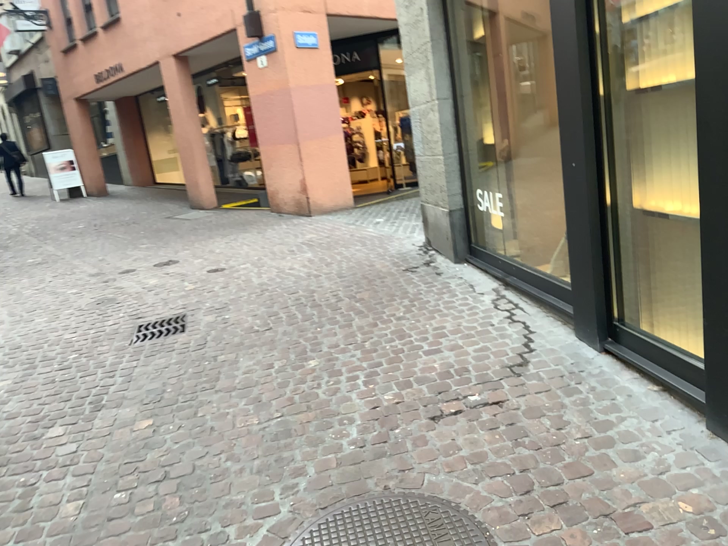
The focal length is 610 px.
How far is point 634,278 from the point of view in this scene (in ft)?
10.0

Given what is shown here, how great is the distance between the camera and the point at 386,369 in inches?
128

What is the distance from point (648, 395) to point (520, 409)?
0.53m

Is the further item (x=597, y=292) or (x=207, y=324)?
(x=207, y=324)

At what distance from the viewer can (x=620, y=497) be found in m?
2.02

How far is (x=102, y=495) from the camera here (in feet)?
8.32

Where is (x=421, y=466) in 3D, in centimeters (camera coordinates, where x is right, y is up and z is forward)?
(25, -76, 238)

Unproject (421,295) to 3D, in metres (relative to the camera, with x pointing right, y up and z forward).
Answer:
(0.46, -0.16, 4.40)

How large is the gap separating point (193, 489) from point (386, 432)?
0.84 m

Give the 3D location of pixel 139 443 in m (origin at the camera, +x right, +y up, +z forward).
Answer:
(-1.04, -0.81, 2.90)

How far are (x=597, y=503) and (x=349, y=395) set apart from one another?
1.33m

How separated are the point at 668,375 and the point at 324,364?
68.7 inches

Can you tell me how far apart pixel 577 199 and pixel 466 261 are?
6.59 ft

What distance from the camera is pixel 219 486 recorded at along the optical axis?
2.47m

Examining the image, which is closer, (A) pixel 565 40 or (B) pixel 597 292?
(A) pixel 565 40

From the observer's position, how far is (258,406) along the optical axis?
3074 mm

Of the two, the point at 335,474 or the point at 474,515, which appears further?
the point at 335,474

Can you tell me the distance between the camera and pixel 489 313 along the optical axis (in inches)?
152

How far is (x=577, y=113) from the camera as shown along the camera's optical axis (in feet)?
9.36

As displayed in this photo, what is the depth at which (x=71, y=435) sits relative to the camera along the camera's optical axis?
3070mm

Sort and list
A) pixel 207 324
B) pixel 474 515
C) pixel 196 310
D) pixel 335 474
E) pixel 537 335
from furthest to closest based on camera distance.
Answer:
pixel 196 310 → pixel 207 324 → pixel 537 335 → pixel 335 474 → pixel 474 515

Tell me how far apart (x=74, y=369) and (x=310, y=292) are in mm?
1792

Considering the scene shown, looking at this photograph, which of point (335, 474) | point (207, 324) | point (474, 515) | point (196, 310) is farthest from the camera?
point (196, 310)
